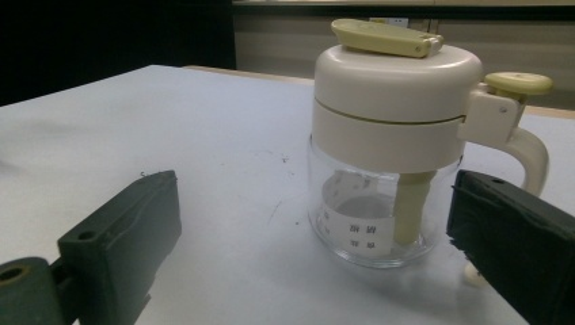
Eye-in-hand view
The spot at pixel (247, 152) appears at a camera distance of 30 cm.
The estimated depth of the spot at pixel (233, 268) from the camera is 18 cm.
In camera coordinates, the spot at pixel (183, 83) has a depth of 52 cm.
